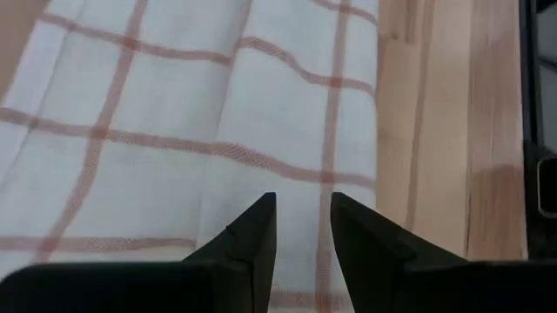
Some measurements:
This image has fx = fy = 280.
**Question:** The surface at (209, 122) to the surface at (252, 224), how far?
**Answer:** ~9.3 cm

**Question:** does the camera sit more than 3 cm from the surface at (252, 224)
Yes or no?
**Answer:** yes

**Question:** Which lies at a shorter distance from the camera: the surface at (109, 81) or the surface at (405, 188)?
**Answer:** Going with the surface at (109, 81).

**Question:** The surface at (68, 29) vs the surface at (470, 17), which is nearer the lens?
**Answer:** The surface at (68, 29) is closest.

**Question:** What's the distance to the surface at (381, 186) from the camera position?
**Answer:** It's roughly 18.0 cm from the lens.

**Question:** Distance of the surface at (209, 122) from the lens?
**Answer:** That's 15.4 cm.

